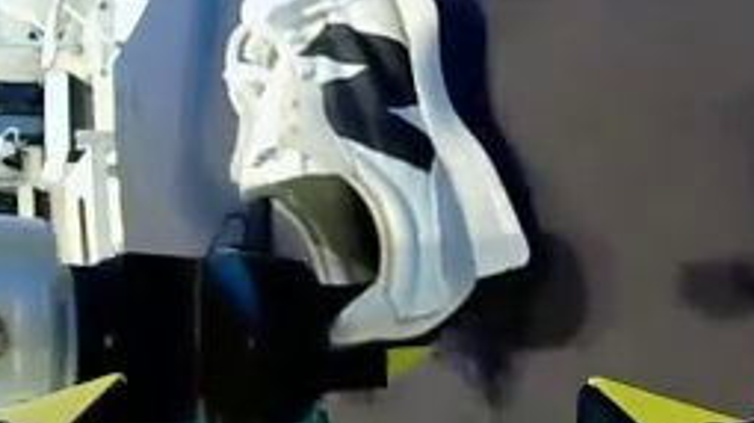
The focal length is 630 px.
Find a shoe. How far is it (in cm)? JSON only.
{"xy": [359, 152], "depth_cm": 32.2}
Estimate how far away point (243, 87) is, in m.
0.364
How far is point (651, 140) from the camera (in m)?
0.294
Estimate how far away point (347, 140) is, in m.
0.323
